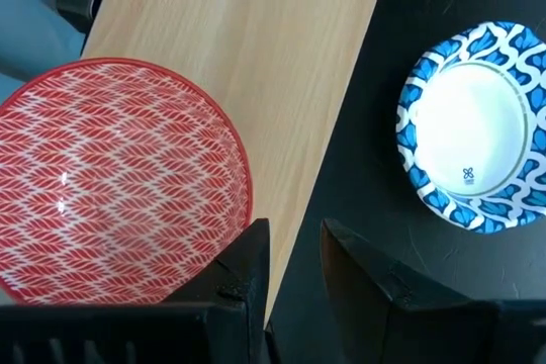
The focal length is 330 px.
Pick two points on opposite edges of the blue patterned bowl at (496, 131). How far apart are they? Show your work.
Real size ≈ 17.4 cm
Opposite edges: (452, 37), (532, 221)
Size in pixels = sqrt((532 - 452)^2 + (221 - 37)^2) = 201 px
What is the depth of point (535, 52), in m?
0.29
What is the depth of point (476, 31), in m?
0.28
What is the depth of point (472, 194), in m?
0.32
